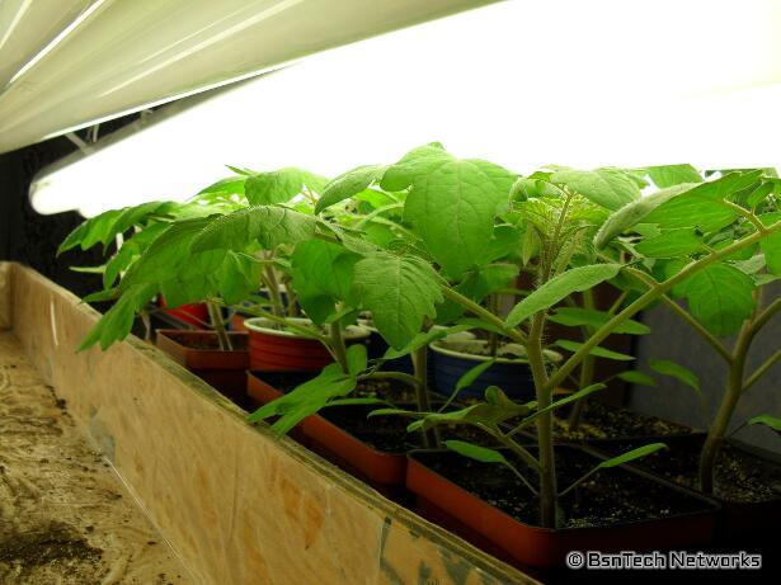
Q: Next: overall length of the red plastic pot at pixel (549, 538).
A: Roughly 10.9 cm.
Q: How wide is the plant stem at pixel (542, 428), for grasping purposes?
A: Roughly 0.6 cm.
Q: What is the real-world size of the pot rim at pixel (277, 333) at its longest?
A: Roughly 8.2 cm.
